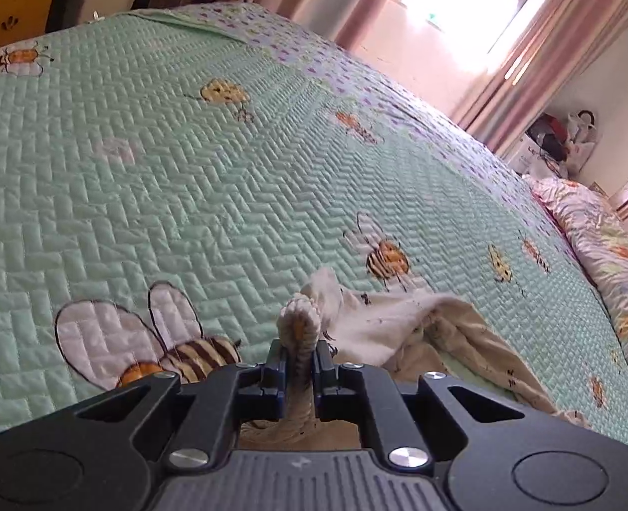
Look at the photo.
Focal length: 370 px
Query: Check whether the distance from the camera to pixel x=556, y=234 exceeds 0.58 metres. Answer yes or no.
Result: yes
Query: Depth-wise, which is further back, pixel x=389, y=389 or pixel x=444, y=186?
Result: pixel x=444, y=186
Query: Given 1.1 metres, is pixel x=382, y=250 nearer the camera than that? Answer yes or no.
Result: yes
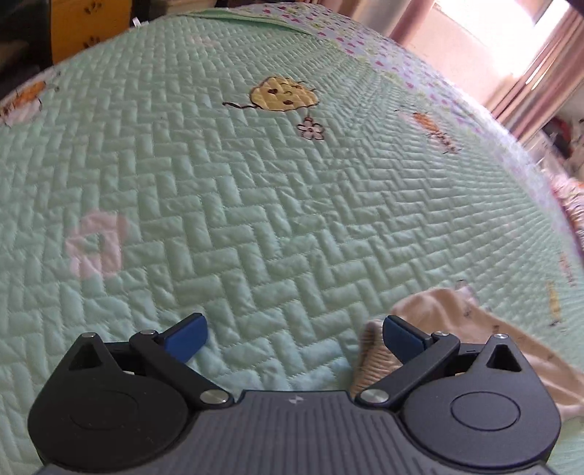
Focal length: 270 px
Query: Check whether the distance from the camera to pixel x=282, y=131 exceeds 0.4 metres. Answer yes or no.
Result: no
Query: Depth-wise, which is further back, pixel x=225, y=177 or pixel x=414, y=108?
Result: pixel x=414, y=108
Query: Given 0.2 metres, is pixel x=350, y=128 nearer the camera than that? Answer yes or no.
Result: no
